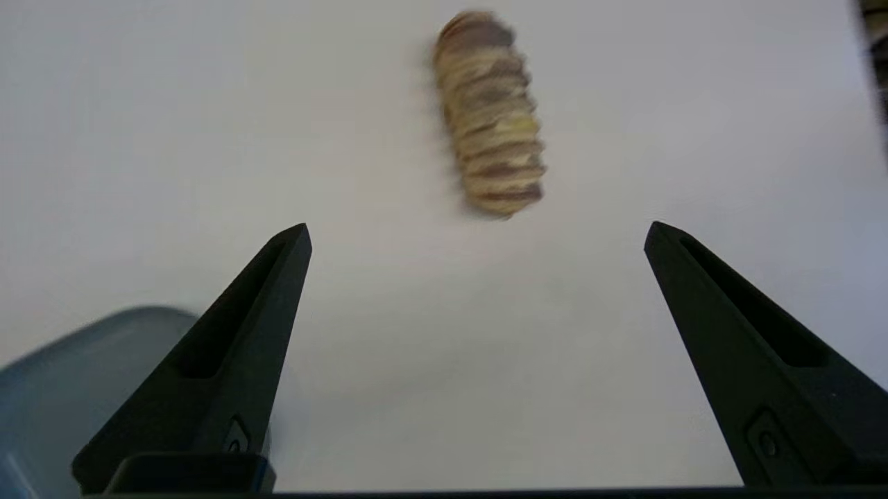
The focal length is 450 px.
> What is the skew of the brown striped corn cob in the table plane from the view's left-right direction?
79°.
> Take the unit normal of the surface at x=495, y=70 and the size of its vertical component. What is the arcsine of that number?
86°.
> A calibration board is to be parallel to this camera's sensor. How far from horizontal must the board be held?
19°.
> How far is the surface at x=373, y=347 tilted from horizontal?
0°.
